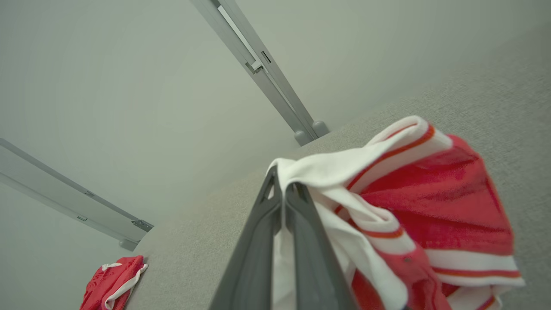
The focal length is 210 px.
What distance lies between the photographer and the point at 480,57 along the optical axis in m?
0.296

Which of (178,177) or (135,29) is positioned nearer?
(135,29)

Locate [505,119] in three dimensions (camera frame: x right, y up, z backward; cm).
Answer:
(24.1, 3.7, -21.2)

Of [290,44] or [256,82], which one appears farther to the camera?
[256,82]

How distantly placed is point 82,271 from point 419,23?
4.823 ft

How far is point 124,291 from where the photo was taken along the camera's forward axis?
39.9cm

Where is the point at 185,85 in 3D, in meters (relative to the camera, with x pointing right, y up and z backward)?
(-0.268, 0.205, -0.628)

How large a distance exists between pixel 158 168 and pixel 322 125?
26.40 inches

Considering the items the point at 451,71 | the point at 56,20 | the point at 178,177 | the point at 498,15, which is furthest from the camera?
the point at 178,177

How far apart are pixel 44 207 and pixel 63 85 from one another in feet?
1.892

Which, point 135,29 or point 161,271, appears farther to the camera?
point 135,29

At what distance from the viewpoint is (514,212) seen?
16.0cm

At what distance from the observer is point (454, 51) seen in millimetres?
521

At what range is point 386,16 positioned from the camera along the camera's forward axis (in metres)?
0.486

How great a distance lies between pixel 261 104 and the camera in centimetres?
65.5

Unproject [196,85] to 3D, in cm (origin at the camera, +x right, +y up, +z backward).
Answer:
(-23.3, 20.3, -62.6)

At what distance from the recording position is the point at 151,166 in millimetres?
858

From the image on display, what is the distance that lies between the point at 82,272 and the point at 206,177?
2.223 feet

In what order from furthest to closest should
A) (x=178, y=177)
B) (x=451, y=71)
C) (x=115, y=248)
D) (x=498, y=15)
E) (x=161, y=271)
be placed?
(x=115, y=248)
(x=178, y=177)
(x=498, y=15)
(x=161, y=271)
(x=451, y=71)

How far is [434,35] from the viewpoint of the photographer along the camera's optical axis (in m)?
0.504

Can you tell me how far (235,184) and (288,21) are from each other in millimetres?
408

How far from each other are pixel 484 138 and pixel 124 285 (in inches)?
24.15

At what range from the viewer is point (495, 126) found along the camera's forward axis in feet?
0.702
